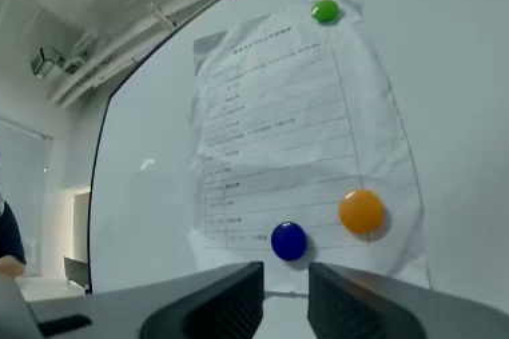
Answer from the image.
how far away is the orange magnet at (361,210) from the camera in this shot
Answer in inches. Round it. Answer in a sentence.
The estimated depth of the orange magnet at (361,210) from the camera is 5 inches.
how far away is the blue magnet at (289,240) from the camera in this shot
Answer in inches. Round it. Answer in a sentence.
The estimated depth of the blue magnet at (289,240) from the camera is 6 inches.
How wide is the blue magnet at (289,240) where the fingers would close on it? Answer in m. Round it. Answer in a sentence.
For the blue magnet at (289,240), the width is 0.03 meters.
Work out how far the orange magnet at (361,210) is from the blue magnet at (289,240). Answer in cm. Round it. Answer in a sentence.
The orange magnet at (361,210) and the blue magnet at (289,240) sit about 6 centimeters from each other.
